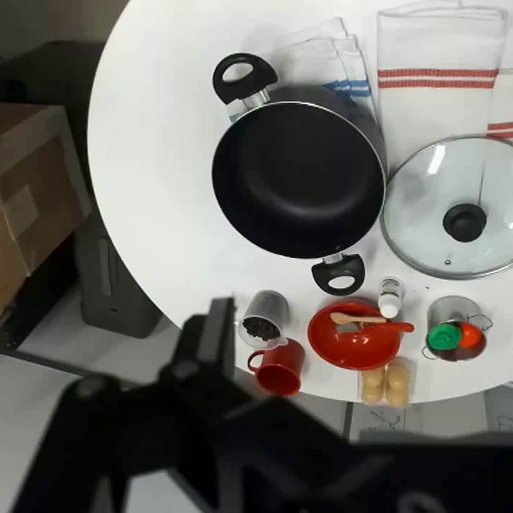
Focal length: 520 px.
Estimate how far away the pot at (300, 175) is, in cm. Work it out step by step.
True span ≈ 25.9 cm
Opposite edges: (256, 245), (329, 90)
Apparent span = √((329 - 256)² + (245 - 90)²) = 171 px
Depth = focal length × true span / apparent span = 520 × 25.9 / 171 = 78.8 cm
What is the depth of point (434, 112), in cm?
72.0
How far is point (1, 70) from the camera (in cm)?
150.0
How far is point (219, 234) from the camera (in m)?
0.953
